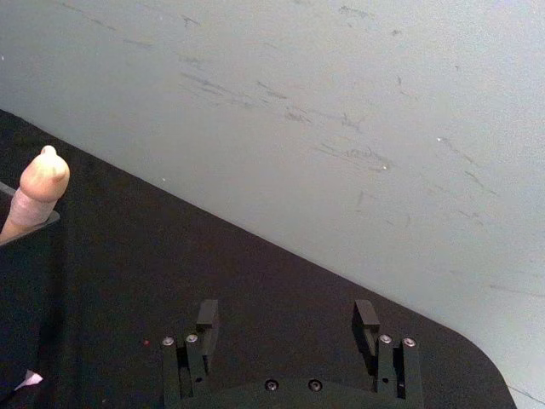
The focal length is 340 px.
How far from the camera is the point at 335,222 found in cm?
42.1

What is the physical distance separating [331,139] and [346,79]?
0.066m

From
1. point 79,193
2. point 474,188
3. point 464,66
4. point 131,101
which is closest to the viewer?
point 464,66

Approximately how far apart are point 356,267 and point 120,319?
284mm

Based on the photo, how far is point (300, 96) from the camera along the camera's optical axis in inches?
14.96

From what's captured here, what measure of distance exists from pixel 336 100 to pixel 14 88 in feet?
1.536

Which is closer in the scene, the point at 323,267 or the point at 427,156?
the point at 427,156

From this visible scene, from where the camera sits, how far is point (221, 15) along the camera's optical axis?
0.374 m

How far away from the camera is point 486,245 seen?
0.378m

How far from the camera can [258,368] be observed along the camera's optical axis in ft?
0.959

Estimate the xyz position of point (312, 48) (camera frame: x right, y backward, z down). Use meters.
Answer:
(0.045, -0.359, -0.167)

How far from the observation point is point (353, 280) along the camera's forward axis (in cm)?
44.4

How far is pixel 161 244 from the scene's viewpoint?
37.2cm

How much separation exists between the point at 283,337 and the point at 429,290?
21.0cm

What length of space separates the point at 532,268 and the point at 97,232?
47.9 cm

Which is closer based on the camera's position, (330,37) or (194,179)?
(330,37)

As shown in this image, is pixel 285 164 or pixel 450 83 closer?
pixel 450 83

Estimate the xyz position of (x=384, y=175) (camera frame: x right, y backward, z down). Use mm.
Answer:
(130, -384, -33)

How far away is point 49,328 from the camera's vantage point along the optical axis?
25.4 cm

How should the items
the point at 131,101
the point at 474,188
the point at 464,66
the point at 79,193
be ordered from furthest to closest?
the point at 131,101 > the point at 79,193 > the point at 474,188 > the point at 464,66

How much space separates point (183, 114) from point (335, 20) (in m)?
0.212

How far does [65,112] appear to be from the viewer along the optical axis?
479mm

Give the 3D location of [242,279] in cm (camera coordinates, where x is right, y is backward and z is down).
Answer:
(-3.1, -36.8, 8.2)
